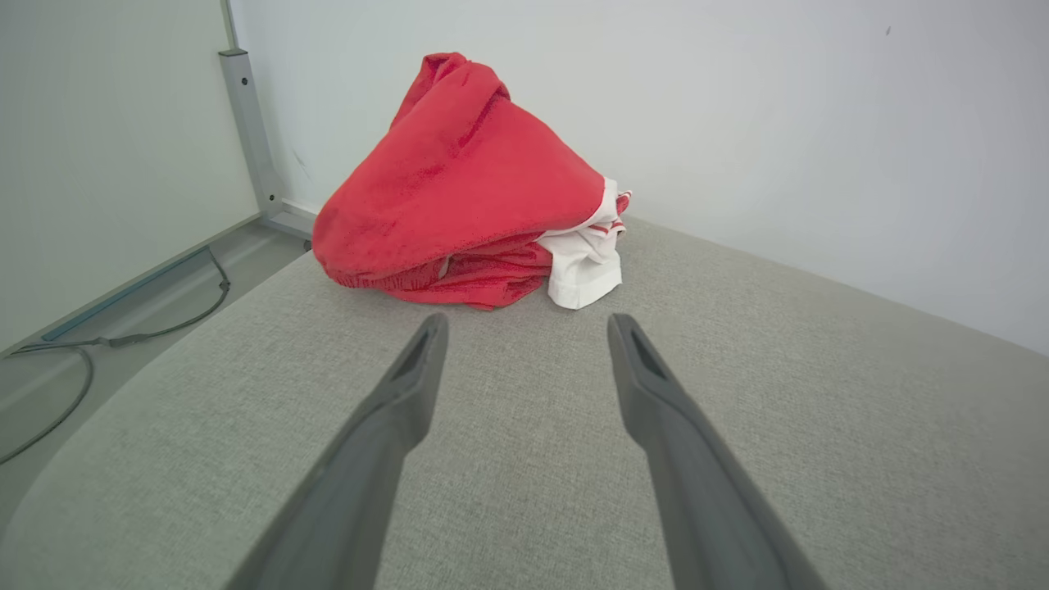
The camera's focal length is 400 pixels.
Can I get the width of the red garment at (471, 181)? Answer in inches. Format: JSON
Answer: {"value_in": 5.4}
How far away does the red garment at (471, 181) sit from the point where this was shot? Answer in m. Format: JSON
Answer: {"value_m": 0.270}
